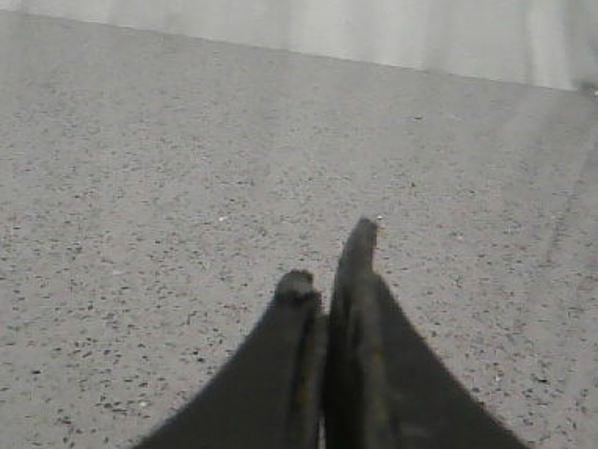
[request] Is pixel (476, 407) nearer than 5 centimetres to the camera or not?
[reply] No.
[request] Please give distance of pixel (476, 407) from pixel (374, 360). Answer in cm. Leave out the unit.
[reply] 1.3
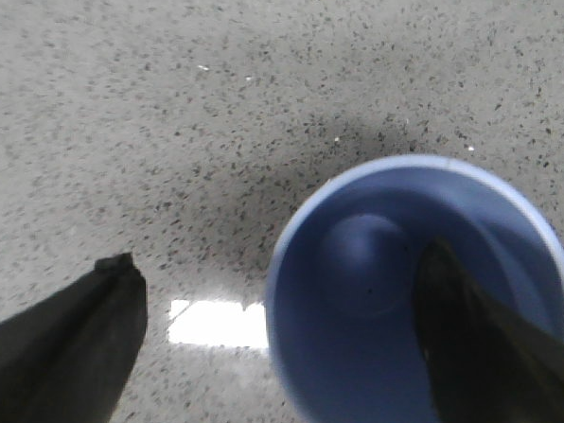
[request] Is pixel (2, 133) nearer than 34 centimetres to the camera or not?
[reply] Yes.
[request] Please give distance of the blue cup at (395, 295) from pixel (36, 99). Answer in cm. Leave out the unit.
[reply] 20.6
